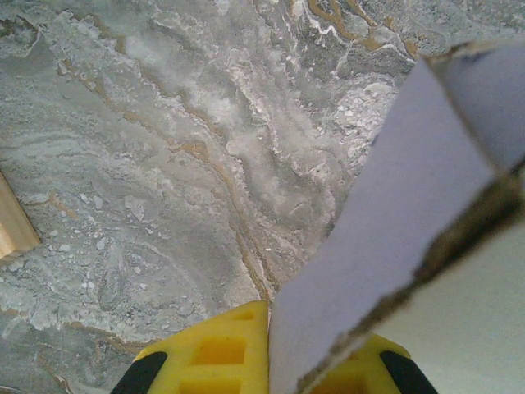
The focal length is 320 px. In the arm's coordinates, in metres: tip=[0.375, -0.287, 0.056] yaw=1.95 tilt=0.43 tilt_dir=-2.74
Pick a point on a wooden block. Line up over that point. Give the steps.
Wooden block: pixel (19, 237)
Going straight down, the gripper lands at: (272, 283)
Error right in the image ≈ -0.097 m
Error up in the image ≈ 0.019 m
Image right, in the arm's axes = (cos(yaw), sin(yaw)) = (cos(1.95), sin(1.95)) = (-0.370, 0.929)
Image up, in the arm's axes = (-sin(yaw), cos(yaw)) = (-0.929, -0.370)
Move = error right · image right + error up · image up = -0.097 · (-0.370, 0.929) + 0.019 · (-0.929, -0.370) = (0.018, -0.097) m
Goal = tip + move = (0.375, -0.287) + (0.018, -0.097) = (0.393, -0.384) m
Distance to move = √(0.018² + (-0.097)²) = 0.099 m
Lined up before the move (within 0.02 m)? 0.099 ≥ 0.02, so no
